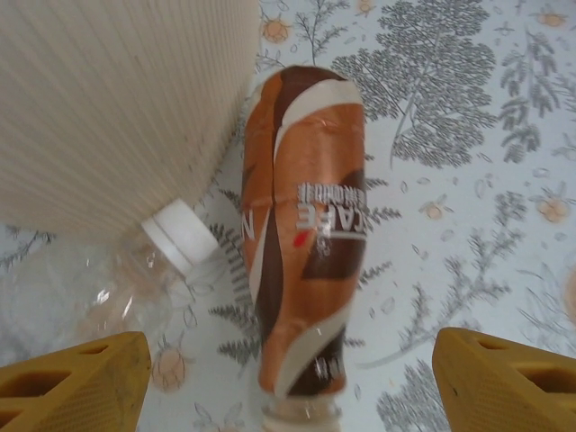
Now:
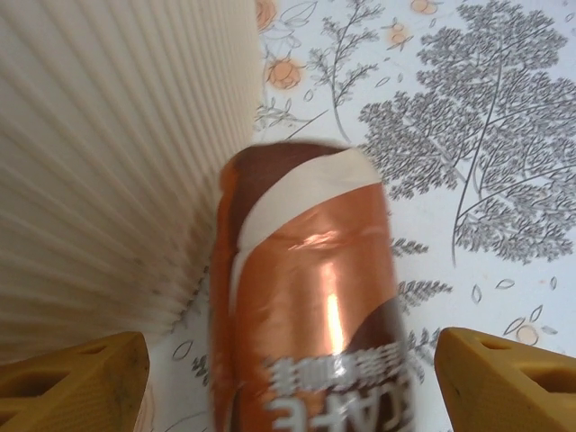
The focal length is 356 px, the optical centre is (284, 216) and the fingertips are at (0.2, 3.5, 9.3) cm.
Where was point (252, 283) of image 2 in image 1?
[289, 144]
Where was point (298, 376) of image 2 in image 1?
[312, 192]
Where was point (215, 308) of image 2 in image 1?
[262, 161]
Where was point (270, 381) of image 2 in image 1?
[297, 193]
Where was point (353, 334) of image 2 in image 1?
[342, 177]
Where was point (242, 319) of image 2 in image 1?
[282, 162]
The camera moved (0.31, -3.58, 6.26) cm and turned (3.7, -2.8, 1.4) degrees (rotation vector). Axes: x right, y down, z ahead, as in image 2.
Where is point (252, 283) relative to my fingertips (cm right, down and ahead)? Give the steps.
Match in image 1: (289, 144)
Lens distortion: small
Without the rotation = (289, 144) rotated by (-3.7, 2.8, -1.4) degrees = (305, 167)
Shift in y = 167 - 283 = -116 px
Pixels from centre = 167 - 216 = -49 px
Depth = (focal length * move down - pixels from centre * move ahead) / shift = (356 * (-3.58) - (-49) * 6.26) / (-116) = (-1274.48 - (-306.74)) / (-116) = -967.74 / (-116) = 8.3 cm
Right of the camera = (x - centre x) * depth / focal length = (252 - 284) * 8.3 / 356 = -0.7 cm
Down from the camera = (y - centre y) * depth / focal length = (283 - 216) * 8.3 / 356 = 1.6 cm
From the fingertips = (right, down, depth) - fingertips = (-0.7, 1.6, 8.3) - (0.2, 3.5, 9.3) = (-0.9, -1.9, -1.0) cm
Between the fingers? no
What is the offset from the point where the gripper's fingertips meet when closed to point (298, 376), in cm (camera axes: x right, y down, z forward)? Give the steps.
Match in image 1: (312, 192)
Lens distortion: small
Without the rotation = (312, 192) rotated by (-3.7, 2.8, -1.4) degrees = (329, 214)
Shift in y = 214 - 376 = -162 px
Pixels from centre = 214 - 216 = -2 px
Depth = (focal length * move down - pixels from centre * move ahead) / shift = (356 * (-3.58) - (-2) * 6.26) / (-162) = (-1274.48 - (-12.52)) / (-162) = -1261.96 / (-162) = 7.8 cm
Right of the camera = (x - centre x) * depth / focal length = (298 - 284) * 7.8 / 356 = 0.3 cm
Down from the camera = (y - centre y) * depth / focal length = (376 - 216) * 7.8 / 356 = 3.5 cm
From the fingertips = (right, down, depth) - fingertips = (0.3, 3.5, 7.8) - (0.2, 3.5, 9.3) = (0.1, 0.0, -1.5) cm
Between the fingers? yes
